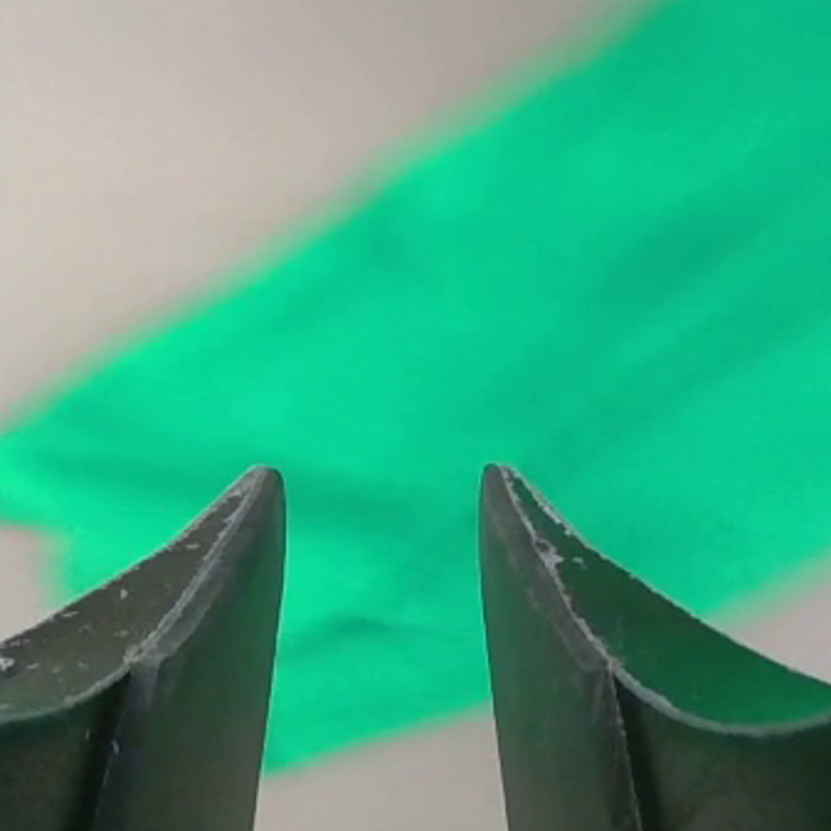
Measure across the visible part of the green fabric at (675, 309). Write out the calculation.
Physical size ≈ 17.7 cm
Endpoints: (532, 88), (829, 548)
Size in the image = √((829 - 532)² + (548 - 88)²) = 548 px
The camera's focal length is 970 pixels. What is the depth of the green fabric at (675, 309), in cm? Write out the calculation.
Depth = focal length · physical size / size in the image = 970 · 17.7 / 548 = 31.3 cm
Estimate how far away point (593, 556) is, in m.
0.109
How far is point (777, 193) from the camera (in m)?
0.291
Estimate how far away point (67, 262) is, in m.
0.301
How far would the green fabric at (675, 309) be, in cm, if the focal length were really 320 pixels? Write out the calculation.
Depth = focal length · physical size / size in the image = 320 · 17.7 / 548 = 10.3 cm
